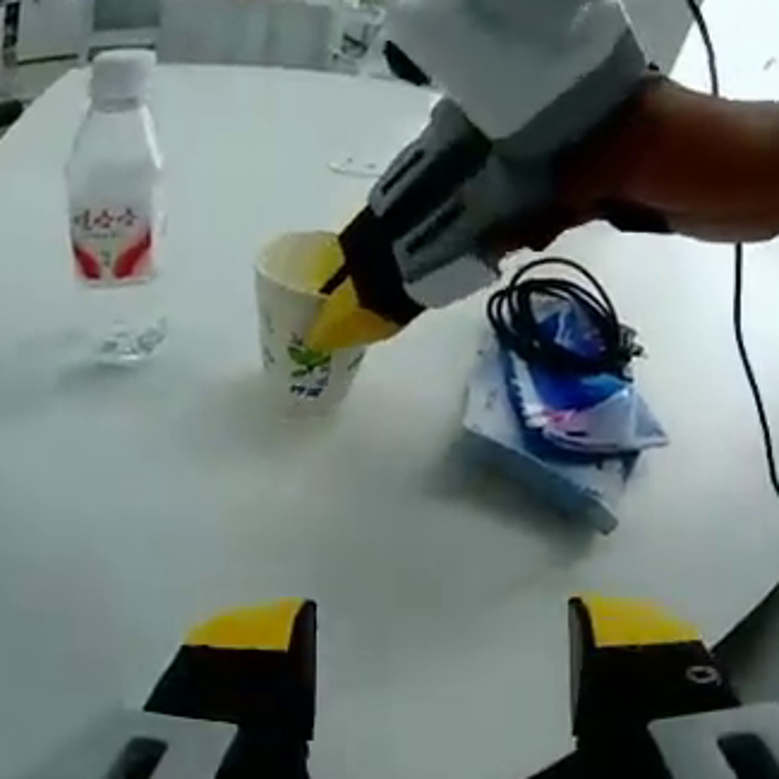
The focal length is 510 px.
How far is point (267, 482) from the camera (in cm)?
23.9
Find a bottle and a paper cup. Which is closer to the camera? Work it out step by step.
Bottle: pixel (118, 159), depth: about 18.0 cm
Paper cup: pixel (315, 379), depth: about 25.3 cm
Compare the depths: 18.0 < 25.3
Closer to the camera: bottle
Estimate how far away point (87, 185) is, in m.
0.177
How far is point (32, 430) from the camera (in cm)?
20.4
